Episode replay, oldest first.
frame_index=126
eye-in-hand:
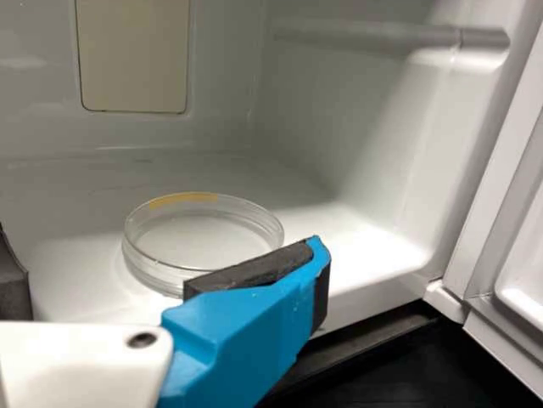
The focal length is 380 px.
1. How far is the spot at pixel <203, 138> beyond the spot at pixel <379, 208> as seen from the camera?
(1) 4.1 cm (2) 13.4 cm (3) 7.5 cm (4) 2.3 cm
(2) 13.4 cm
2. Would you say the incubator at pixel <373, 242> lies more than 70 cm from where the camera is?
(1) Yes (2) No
(2) No
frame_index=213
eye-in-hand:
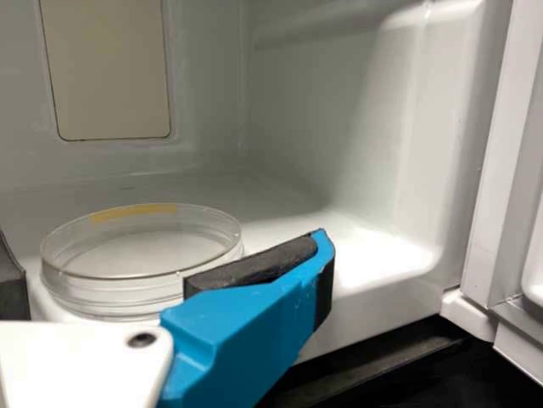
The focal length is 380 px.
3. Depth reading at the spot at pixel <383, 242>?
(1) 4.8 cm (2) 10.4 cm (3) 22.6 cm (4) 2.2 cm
(3) 22.6 cm
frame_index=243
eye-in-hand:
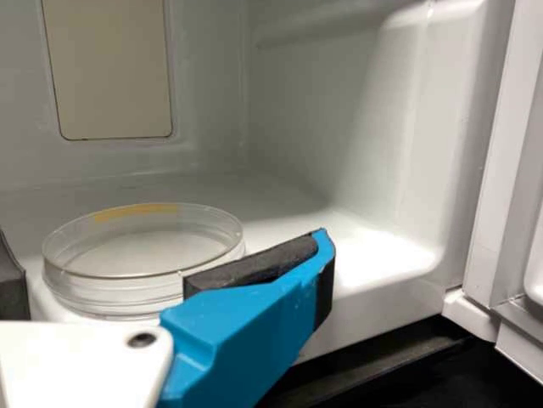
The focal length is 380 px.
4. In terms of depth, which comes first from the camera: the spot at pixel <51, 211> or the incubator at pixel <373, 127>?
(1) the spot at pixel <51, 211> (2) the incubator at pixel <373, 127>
(2) the incubator at pixel <373, 127>
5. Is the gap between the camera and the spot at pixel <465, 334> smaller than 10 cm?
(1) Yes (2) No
(2) No
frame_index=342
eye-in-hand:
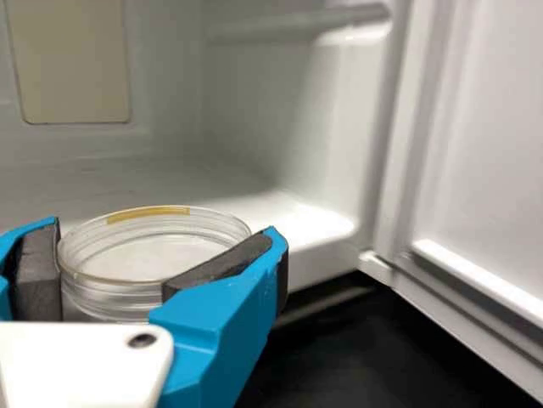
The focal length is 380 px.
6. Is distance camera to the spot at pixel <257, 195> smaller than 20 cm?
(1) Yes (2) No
(2) No
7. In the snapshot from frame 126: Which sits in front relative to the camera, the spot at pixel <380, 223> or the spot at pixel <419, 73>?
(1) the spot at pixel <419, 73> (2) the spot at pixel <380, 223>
(1) the spot at pixel <419, 73>
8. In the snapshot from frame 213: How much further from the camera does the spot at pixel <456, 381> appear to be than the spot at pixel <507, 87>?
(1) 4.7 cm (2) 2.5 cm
(1) 4.7 cm
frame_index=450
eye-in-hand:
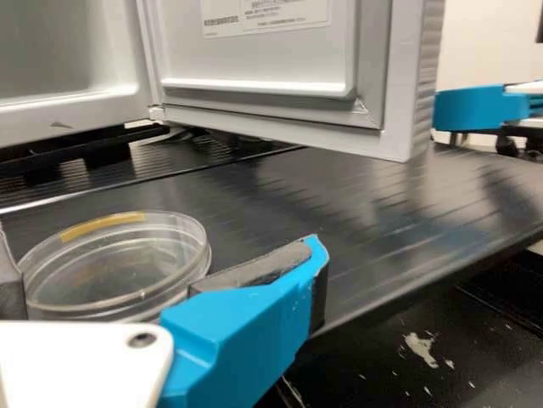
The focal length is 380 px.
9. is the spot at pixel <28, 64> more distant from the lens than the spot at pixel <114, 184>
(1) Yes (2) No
(1) Yes
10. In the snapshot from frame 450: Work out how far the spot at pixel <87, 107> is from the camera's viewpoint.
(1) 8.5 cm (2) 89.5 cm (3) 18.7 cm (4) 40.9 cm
(4) 40.9 cm
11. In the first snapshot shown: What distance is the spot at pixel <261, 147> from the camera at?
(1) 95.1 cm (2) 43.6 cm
(2) 43.6 cm
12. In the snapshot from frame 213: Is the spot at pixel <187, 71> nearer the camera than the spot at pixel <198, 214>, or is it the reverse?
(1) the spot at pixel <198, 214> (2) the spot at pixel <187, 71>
(1) the spot at pixel <198, 214>
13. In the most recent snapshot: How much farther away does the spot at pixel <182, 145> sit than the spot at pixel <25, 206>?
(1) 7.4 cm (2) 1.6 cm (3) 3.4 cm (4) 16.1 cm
(4) 16.1 cm
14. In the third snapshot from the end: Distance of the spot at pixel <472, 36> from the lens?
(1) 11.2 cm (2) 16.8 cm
(2) 16.8 cm
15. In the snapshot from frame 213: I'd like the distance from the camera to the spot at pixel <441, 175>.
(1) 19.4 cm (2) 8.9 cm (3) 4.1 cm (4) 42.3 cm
(1) 19.4 cm
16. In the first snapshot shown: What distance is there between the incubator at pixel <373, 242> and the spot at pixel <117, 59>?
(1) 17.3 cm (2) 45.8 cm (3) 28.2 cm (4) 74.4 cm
(3) 28.2 cm
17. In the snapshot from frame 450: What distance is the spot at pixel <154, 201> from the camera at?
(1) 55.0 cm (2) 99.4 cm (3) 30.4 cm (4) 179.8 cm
(3) 30.4 cm
